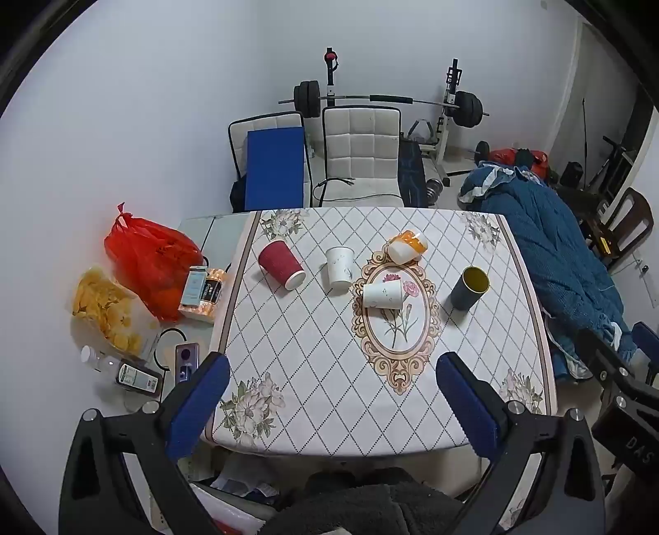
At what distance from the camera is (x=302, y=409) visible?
489mm

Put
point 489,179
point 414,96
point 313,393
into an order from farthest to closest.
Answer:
point 414,96 > point 489,179 > point 313,393

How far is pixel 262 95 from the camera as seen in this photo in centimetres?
146.2

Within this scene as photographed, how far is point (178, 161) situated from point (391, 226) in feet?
2.693

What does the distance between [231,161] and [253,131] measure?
21.2 centimetres

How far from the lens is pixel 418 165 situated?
6.018 feet

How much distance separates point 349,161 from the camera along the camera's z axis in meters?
1.293

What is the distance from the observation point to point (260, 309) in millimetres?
623

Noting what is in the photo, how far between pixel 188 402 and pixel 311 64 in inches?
92.30

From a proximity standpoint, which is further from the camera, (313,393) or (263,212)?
(263,212)

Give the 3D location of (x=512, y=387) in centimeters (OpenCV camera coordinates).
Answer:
(44.4, 26.5, 46.1)

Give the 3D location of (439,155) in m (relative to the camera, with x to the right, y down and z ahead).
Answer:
(1.028, -1.182, 2.037)

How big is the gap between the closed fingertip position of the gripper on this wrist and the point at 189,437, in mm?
84

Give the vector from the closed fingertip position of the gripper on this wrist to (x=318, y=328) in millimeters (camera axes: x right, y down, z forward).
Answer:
(-30, 80, 457)

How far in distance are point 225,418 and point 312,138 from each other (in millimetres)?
2336

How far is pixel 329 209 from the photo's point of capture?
79.7 cm

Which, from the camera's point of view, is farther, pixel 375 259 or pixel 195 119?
pixel 195 119

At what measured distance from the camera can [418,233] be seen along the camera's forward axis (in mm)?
630

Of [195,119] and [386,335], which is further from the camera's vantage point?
[195,119]

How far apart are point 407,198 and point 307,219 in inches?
45.92

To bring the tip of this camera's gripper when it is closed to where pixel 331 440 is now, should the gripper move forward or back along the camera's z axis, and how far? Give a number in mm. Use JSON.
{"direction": "forward", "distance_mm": 318}

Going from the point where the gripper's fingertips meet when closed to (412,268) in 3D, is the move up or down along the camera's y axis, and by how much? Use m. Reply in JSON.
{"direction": "up", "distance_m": 0.065}

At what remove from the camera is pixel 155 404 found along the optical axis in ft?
0.223

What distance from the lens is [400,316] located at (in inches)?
23.23

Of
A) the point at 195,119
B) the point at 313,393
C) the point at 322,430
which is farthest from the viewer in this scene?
the point at 195,119

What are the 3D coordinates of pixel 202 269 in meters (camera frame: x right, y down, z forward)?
(-0.339, -0.026, 0.609)

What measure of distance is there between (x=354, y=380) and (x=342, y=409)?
0.070 metres
